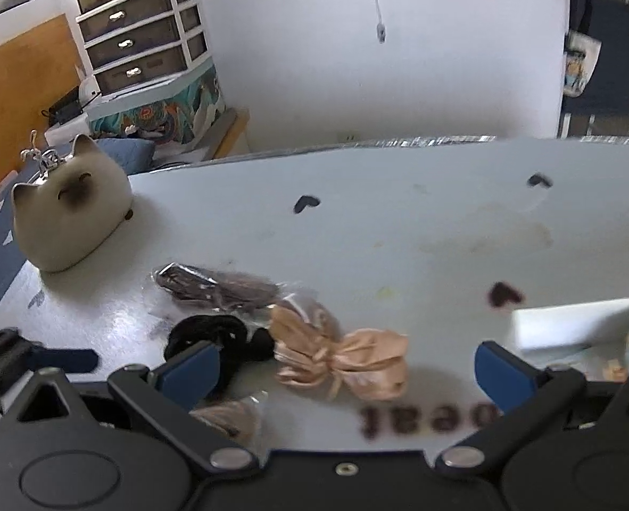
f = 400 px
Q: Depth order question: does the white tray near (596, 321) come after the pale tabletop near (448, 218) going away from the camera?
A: Nope.
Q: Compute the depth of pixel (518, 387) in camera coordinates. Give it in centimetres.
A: 9.1 cm.
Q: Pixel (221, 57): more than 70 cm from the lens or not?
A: Yep.
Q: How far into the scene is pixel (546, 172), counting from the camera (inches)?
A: 15.3 in.
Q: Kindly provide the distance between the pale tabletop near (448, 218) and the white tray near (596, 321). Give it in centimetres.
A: 18.5 cm.
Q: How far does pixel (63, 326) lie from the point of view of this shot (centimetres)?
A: 36.1 cm.
